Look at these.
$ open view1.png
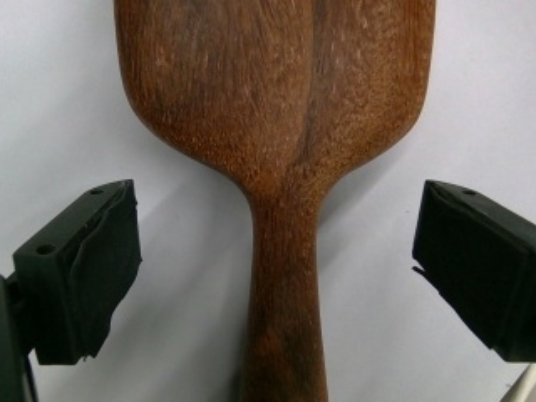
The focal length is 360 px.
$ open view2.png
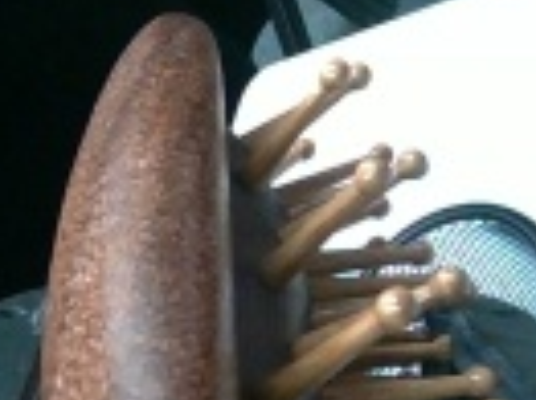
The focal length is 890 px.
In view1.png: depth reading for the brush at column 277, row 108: 84 mm.
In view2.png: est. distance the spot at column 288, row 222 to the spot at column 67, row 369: 37 mm.
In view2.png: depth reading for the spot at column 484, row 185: 423 mm.
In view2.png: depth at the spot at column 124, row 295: 67 mm.
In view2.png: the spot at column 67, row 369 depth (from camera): 67 mm.
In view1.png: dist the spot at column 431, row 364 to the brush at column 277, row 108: 114 mm.
